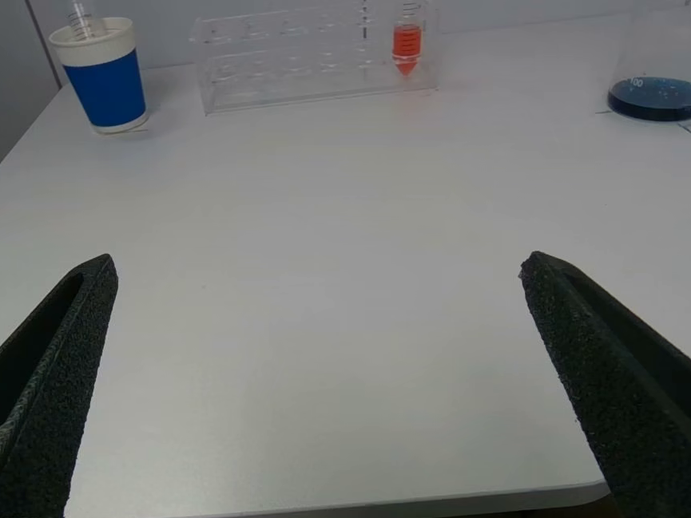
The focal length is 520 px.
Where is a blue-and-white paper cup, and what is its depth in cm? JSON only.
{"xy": [98, 58], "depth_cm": 47.4}
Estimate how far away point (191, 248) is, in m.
0.36
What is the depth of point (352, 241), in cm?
34.3
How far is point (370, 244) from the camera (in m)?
0.34
